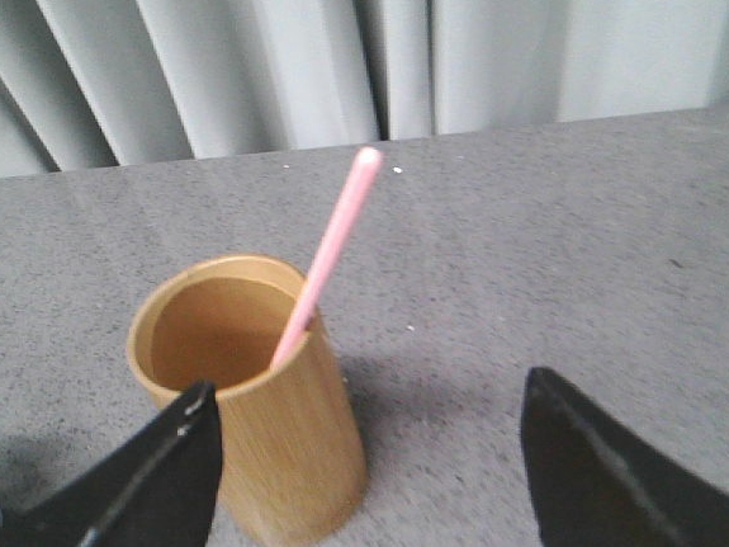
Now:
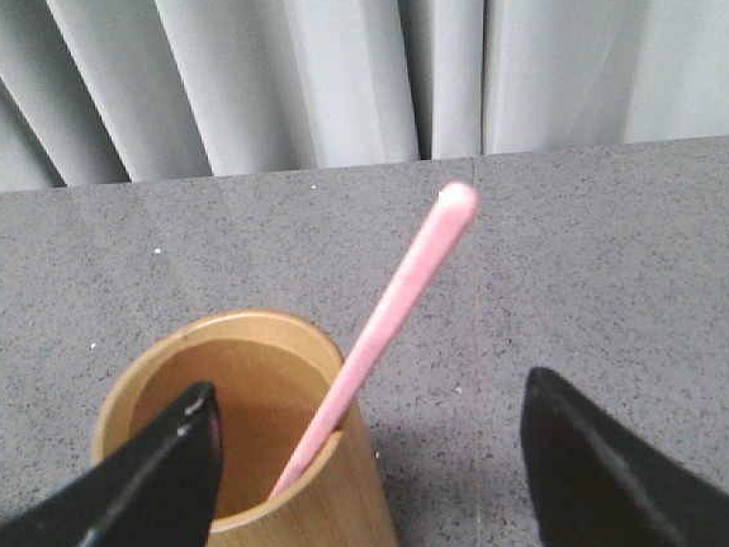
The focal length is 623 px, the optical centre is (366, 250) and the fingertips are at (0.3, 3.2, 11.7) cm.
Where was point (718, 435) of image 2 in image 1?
[613, 352]
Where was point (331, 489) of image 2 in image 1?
[304, 372]
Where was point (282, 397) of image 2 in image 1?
[266, 325]
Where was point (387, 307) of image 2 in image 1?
[333, 233]
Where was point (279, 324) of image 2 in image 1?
[262, 264]
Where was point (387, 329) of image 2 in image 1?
[337, 248]
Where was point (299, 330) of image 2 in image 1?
[279, 269]
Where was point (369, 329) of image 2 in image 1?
[323, 250]
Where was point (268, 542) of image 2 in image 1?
[260, 409]
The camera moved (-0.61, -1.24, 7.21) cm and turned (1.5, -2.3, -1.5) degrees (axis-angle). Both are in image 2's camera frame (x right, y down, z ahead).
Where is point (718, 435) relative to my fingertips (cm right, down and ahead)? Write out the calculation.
In image 1: (613, 352)
Lens distortion: small
Corrected for the turn = (613, 352) rotated by (-1.5, 2.3, 1.5) degrees = (641, 378)
Disparity in x = 641 - 718 = -77 px
Pixels from centre = 641 - 366 = 275 px
Depth = (focal length * move right - pixels from centre * move ahead) / disparity = (623 * (-0.61) - 275 * 7.21) / (-77) = (-380.03 - 1982.75) / (-77) = -2362.78 / (-77) = 30.7 cm
Right of the camera: about 17.2 cm
Down from the camera: about 9.0 cm
From the fingertips = (right, down, depth) - fingertips = (17.2, 9.0, 30.7) - (0.3, 3.2, 11.7) = (16.9, 5.8, 19.0) cm
Between the fingers? no
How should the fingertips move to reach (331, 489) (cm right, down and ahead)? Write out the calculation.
In image 1: (304, 372)
Lens distortion: small
Corrected for the turn = (304, 372) rotated by (-1.5, 2.3, 1.5) degrees = (326, 387)
Disparity in y = 387 - 489 = -102 px
Pixels from centre = 387 - 250 = 137 px
Depth = (focal length * move down - pixels from centre * move ahead) / disparity = (623 * (-1.24) - 137 * 7.21) / (-102) = (-772.52 - 987.77) / (-102) = -1760.29 / (-102) = 17.3 cm
Right of the camera = (x - centre x) * depth / focal length = (331 - 366) * 17.3 / 623 = -1.0 cm
Down from the camera = (y - centre y) * depth / focal length = (489 - 250) * 17.3 / 623 = 6.6 cm
From the fingertips = (right, down, depth) - fingertips = (-1.0, 6.6, 17.3) - (0.3, 3.2, 11.7) = (-1.3, 3.4, 5.6) cm
Between the fingers? no
